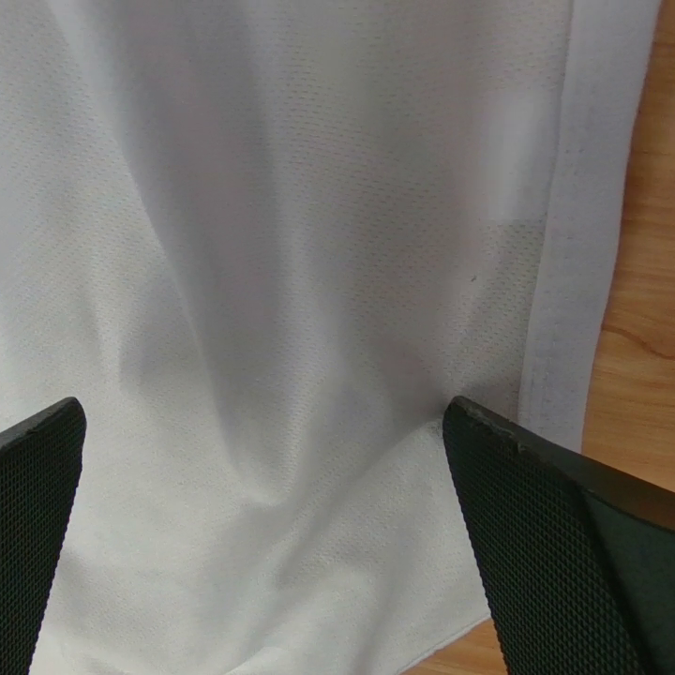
[INFO] TCP to the white cloth seen at 172,212 along tool axis: 3.0 cm
[INFO] the white cloth seen at 172,212 offset from gripper (L/R): 2.3 cm to the left
